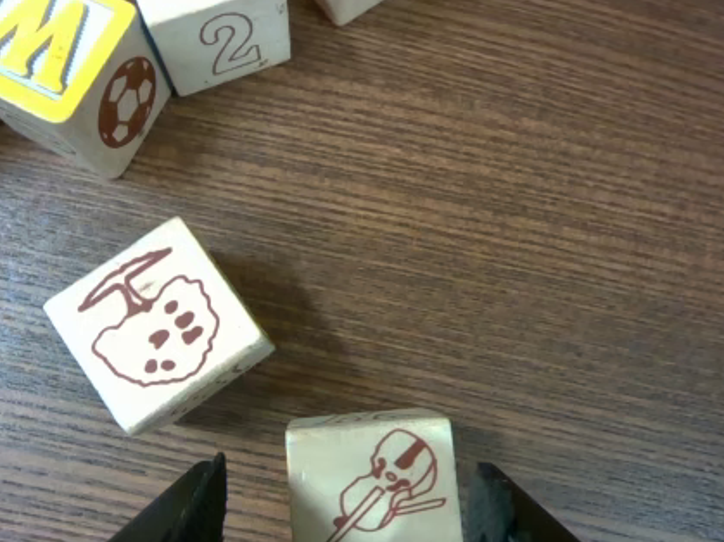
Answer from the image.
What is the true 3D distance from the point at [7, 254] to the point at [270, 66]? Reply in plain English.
My estimate is 80 millimeters.
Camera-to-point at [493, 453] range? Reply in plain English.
Close to 133 millimeters.
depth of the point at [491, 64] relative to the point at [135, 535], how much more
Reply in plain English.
Depth difference is 88 millimeters.
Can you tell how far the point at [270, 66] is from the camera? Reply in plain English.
Roughly 147 millimeters from the viewpoint.
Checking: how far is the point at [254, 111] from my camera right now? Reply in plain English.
Roughly 145 millimeters from the viewpoint.
